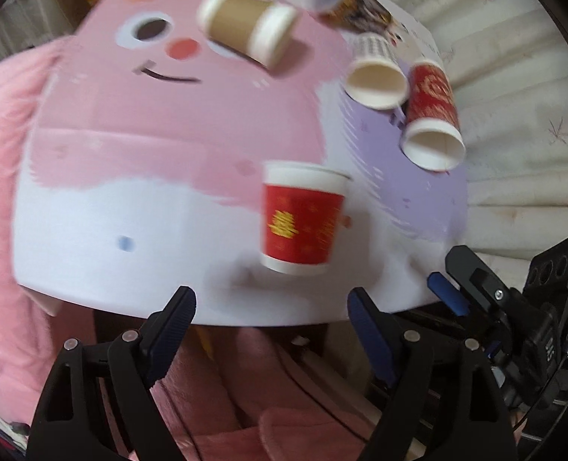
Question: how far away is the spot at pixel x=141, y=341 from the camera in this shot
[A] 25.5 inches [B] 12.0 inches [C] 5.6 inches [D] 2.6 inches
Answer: [D] 2.6 inches

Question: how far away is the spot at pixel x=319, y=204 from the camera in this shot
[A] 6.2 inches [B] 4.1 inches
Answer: [A] 6.2 inches

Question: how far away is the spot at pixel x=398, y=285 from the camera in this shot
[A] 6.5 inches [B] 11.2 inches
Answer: [B] 11.2 inches

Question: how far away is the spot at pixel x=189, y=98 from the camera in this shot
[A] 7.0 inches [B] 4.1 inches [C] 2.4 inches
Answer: [A] 7.0 inches

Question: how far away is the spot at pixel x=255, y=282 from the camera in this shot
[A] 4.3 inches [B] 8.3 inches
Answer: [B] 8.3 inches

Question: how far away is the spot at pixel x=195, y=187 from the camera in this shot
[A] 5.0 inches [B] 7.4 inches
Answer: [B] 7.4 inches

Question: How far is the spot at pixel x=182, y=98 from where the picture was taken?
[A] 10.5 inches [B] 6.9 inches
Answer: [B] 6.9 inches

